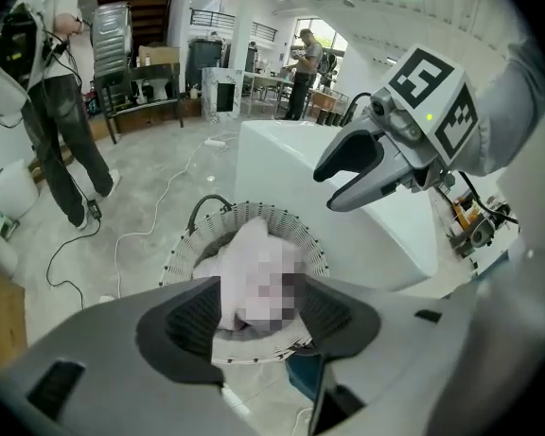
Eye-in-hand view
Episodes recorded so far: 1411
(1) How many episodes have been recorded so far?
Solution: 1411 episodes
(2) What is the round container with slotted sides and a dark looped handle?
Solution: It is a light-coloured basket, like a laundry basket.
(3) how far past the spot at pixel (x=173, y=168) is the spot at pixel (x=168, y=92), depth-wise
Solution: 44.7 centimetres
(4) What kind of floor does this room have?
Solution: A smooth, pale grey floor
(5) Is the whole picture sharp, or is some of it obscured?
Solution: Partly pixelated, and blurry in places
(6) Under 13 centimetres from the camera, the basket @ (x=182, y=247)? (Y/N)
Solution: N
